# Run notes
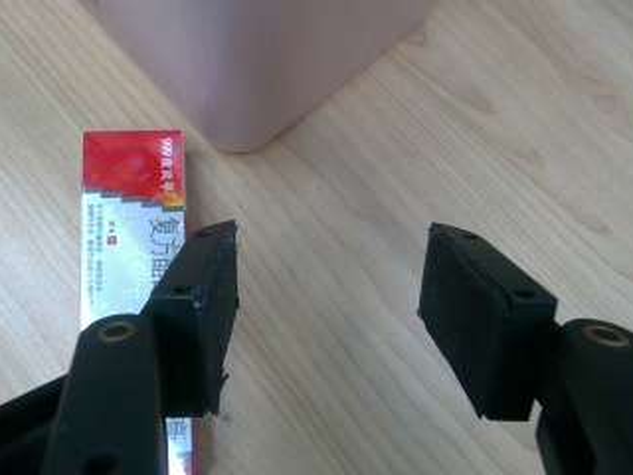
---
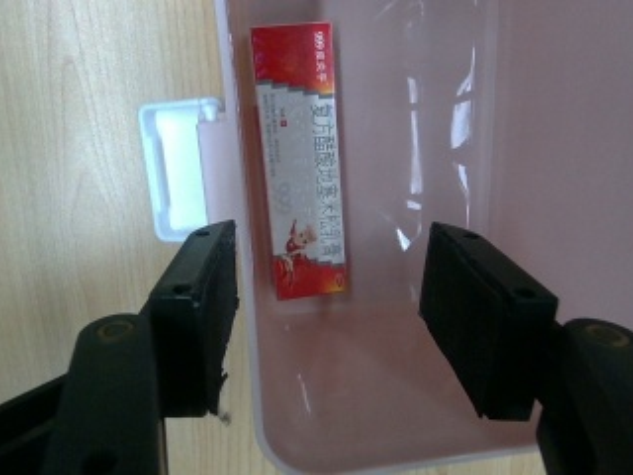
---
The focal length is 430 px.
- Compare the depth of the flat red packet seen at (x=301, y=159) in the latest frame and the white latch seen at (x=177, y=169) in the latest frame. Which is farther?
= flat red packet
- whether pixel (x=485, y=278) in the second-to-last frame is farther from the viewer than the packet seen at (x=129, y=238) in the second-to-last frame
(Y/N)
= N
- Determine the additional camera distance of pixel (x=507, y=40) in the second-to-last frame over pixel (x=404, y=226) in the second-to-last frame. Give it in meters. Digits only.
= 0.04
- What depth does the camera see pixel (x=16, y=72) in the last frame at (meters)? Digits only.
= 0.21
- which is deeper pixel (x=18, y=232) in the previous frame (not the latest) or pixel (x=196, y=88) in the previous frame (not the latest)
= pixel (x=18, y=232) in the previous frame (not the latest)
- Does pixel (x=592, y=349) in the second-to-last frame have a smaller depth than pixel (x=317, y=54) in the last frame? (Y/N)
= Y
